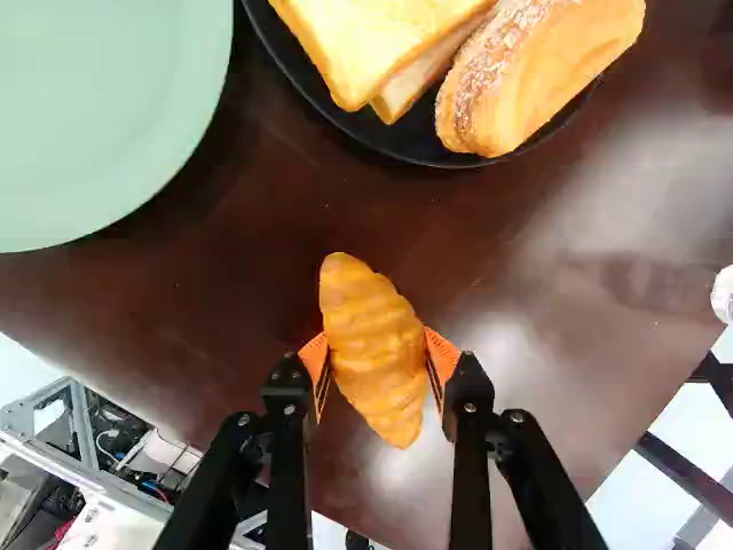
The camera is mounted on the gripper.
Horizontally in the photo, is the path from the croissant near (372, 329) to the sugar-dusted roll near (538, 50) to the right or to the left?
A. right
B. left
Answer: A
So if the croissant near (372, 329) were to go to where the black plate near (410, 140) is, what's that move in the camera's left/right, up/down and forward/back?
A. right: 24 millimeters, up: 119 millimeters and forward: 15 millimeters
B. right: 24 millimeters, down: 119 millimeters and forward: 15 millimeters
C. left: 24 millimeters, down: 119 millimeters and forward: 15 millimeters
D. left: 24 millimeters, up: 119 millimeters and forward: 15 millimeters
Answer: A
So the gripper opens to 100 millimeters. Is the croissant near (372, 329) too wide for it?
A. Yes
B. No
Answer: B
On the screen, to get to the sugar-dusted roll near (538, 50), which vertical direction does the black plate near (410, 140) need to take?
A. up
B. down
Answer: A
